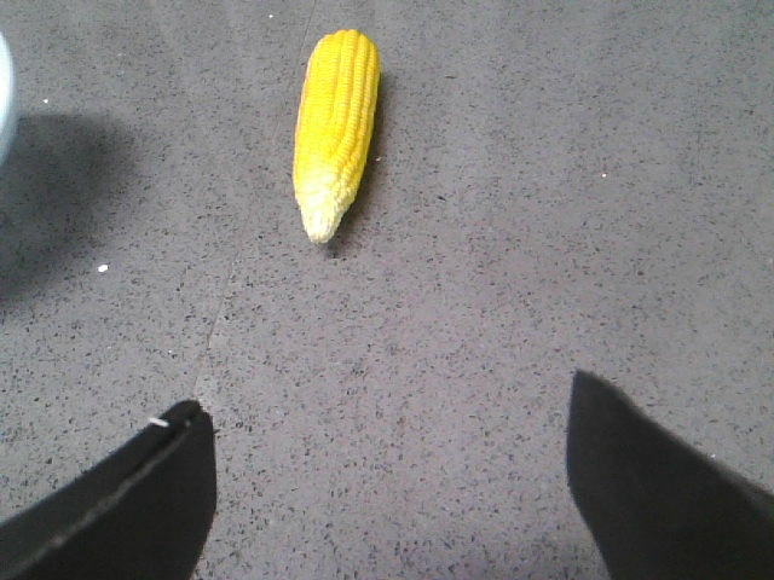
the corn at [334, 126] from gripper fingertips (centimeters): 28.1
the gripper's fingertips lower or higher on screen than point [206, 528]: higher
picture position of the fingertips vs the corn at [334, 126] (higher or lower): lower
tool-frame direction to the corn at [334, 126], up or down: up
